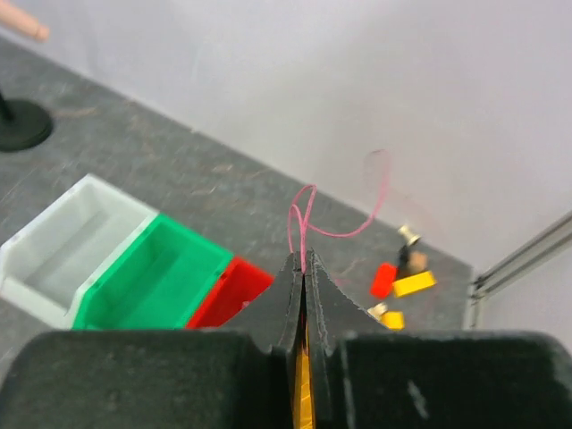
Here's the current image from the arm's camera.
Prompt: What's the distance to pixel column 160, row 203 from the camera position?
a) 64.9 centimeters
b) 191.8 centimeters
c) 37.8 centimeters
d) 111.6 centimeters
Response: a

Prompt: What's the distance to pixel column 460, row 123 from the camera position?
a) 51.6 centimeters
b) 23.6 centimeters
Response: a

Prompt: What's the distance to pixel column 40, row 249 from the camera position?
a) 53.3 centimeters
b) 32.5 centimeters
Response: a

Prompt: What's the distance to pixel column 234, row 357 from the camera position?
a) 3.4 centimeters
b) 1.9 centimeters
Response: a

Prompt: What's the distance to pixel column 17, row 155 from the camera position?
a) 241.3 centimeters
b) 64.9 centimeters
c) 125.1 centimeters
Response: b

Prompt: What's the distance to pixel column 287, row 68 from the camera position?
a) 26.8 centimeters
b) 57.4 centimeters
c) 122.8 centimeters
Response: b

